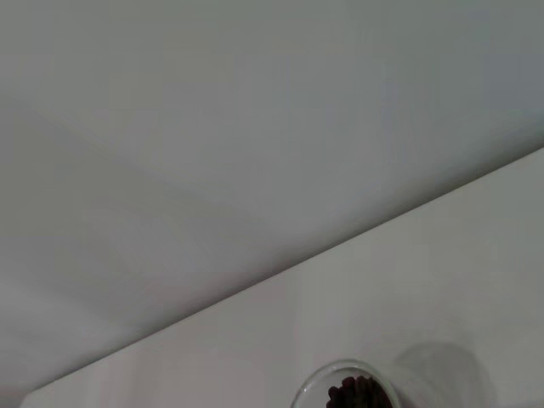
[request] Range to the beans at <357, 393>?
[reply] 11.5 in
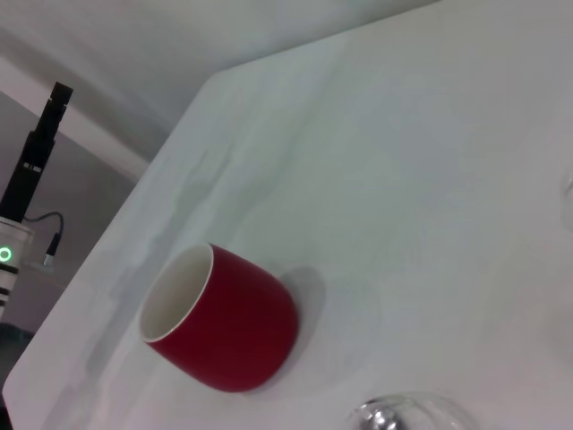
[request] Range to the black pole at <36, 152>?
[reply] 22.5 in
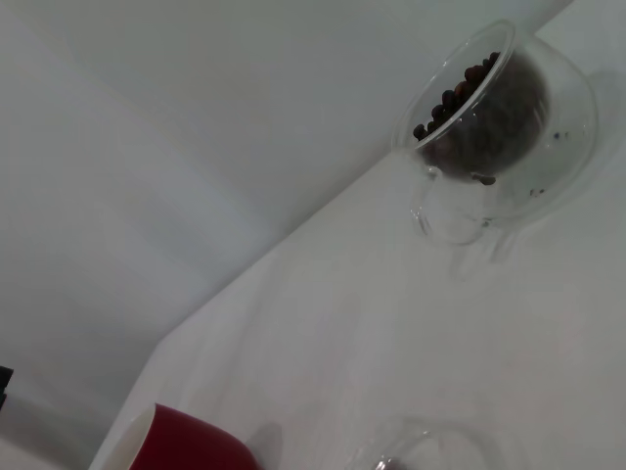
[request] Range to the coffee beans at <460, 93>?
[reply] 13.0 in
